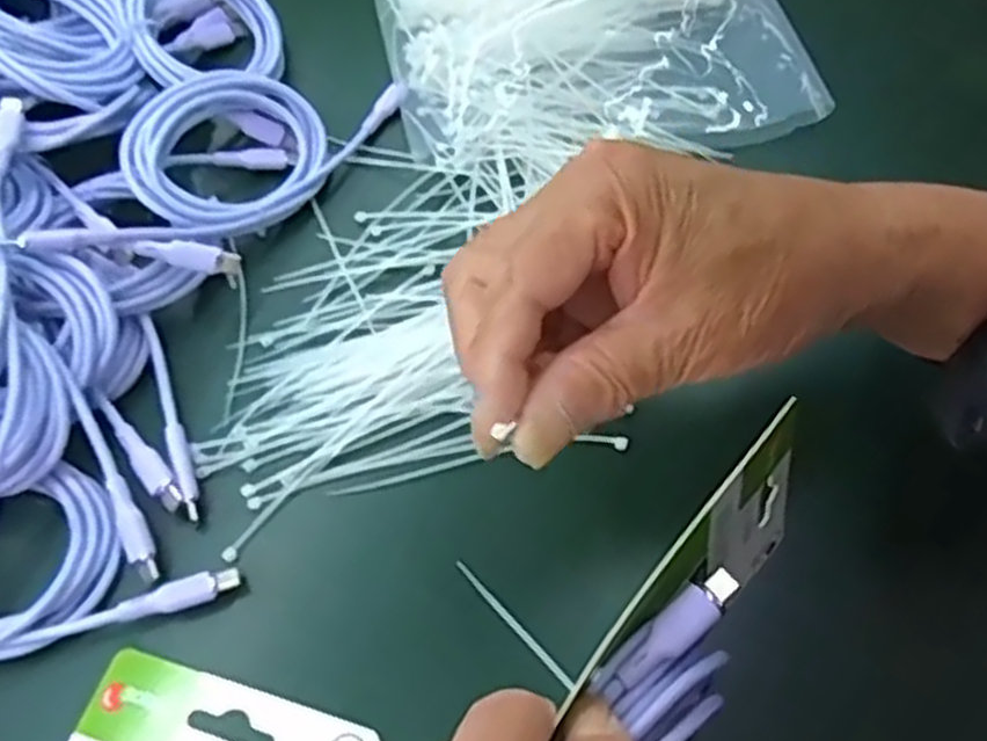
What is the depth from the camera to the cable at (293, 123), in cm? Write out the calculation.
Edges: (121, 172), (402, 90)
Physical span parallel to the image plane ≈ 13.2 cm
Span in pixels = √((402 − 121)² + (172 − 90)²) = 293 px
Focal length ≈ 910 px
Distance = focal length × physical span / span in pixels = 910 × 13.2 / 293 = 41.0 cm
